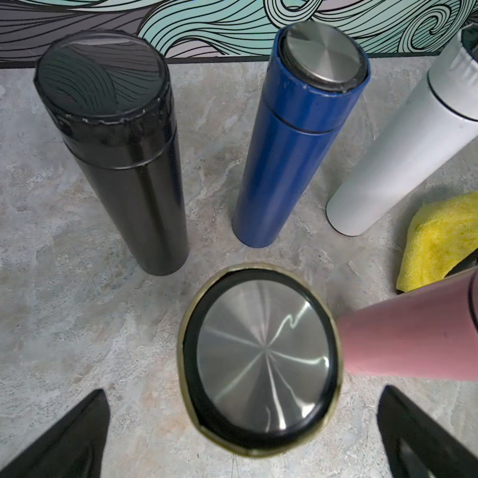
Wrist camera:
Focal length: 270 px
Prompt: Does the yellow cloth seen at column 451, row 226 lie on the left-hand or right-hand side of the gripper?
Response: Right

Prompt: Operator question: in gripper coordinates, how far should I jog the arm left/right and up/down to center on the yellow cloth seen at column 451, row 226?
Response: Right 0.274 metres, down 0.051 metres

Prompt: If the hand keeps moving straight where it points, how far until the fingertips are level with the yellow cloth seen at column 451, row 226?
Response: 0.261 metres

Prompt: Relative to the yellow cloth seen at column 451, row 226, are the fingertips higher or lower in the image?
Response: Lower

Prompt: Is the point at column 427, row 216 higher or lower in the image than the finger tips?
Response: Higher

